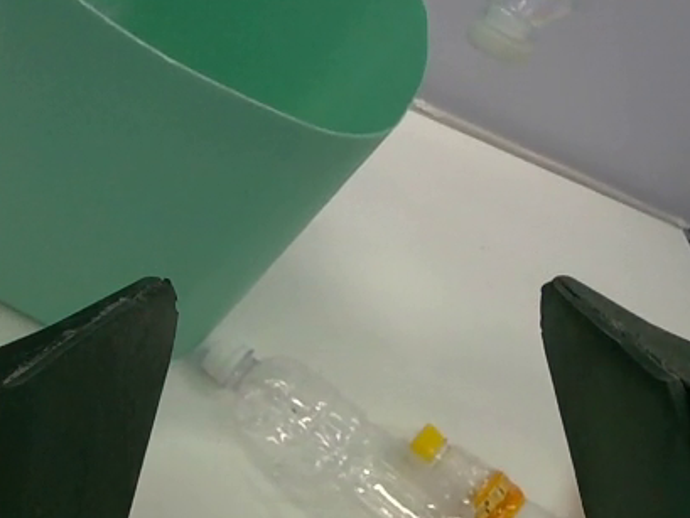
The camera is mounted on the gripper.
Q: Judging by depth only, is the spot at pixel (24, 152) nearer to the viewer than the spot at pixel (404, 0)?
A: Yep.
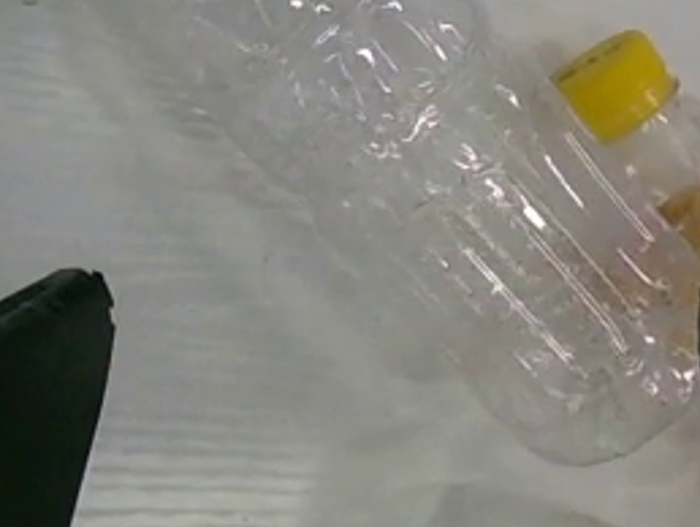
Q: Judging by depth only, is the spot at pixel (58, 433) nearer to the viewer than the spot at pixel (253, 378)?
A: Yep.
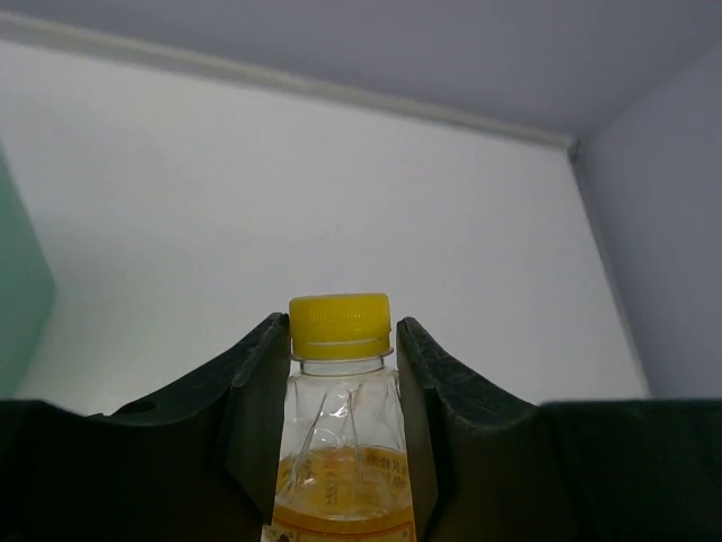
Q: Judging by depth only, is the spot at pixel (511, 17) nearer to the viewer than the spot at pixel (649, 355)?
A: Yep.
